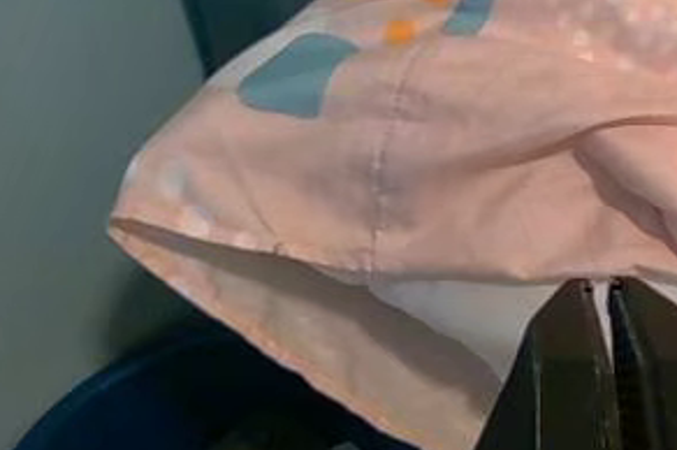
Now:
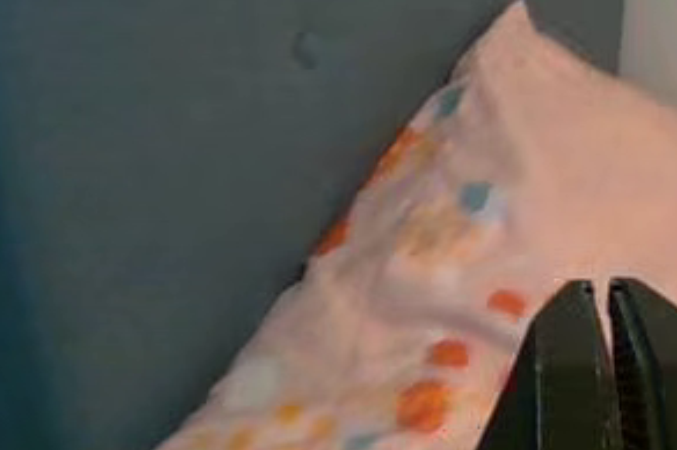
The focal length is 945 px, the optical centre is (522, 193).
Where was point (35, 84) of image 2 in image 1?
out of view
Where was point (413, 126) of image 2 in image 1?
out of view
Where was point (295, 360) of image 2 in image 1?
out of view
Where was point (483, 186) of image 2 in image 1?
out of view
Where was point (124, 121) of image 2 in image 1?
out of view
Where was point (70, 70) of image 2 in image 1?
out of view
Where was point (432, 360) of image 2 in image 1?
out of view
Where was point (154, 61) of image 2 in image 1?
out of view
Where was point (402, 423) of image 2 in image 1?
out of view
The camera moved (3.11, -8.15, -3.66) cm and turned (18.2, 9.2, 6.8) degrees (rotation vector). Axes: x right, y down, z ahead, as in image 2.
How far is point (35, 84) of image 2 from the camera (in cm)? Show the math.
In image 1: out of view, so can't triangulate
Depth: about 40.1 cm
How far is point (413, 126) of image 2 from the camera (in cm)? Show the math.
In image 1: out of view, so can't triangulate
Depth: about 70.5 cm
